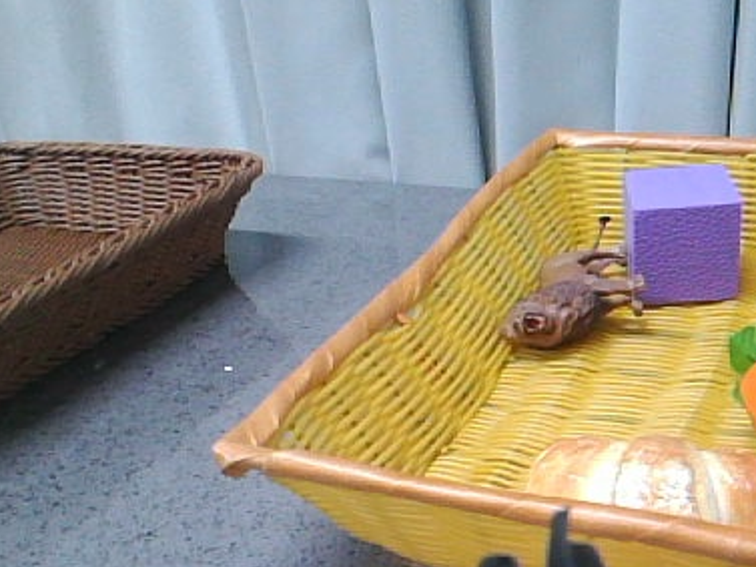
Relative to the photo, should the brown toy animal be pushed down or up so it arrives at the purple cube near column 682, row 209?
Answer: Up
For the brown toy animal to end up at the yellow basket near column 412, row 429, does it shift right or left?
Answer: Left
Can you tell me if the purple cube near column 682, row 209 is narrow enough for a gripper that opens to 11 centimeters? Write 1 for yes and 0 for no.
Answer: 1
Pretend the robot grabs the purple cube near column 682, row 209 and brings it to the yellow basket near column 412, row 429. Does the gripper carry it left or right in the frame?
Answer: Left
In the frame, which way do you look from the yellow basket near column 412, row 429 to find the purple cube near column 682, row 209: down or up?
Answer: Up
